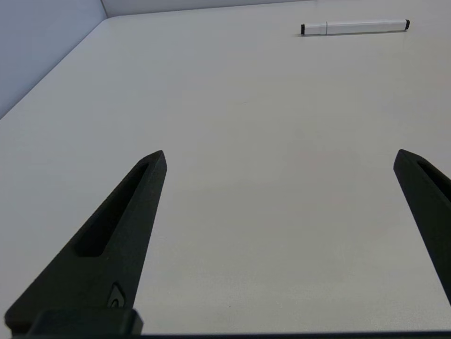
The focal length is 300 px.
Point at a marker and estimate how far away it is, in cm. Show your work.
Pixel: (377, 26)
Edge pixels: (301, 29), (409, 25)
Size in pixels = √((409 - 301)² + (29 - 25)²) = 108 px
Physical size ≈ 15.3 cm
Depth = focal length · physical size / size in pixels = 300 · 15.3 / 108 = 42.5 cm
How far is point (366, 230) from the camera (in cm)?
19.9
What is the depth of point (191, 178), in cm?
24.6
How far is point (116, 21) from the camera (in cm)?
56.7
